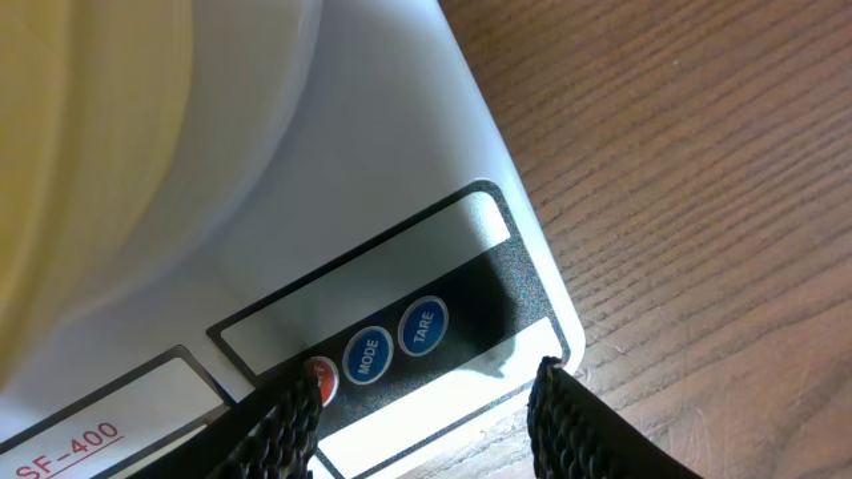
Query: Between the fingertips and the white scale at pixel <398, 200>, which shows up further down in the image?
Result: the fingertips
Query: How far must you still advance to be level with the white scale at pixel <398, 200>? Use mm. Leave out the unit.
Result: 13
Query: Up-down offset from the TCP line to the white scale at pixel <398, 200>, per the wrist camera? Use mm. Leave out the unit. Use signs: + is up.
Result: 40
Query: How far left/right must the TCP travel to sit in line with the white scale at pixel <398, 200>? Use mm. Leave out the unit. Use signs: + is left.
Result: 5
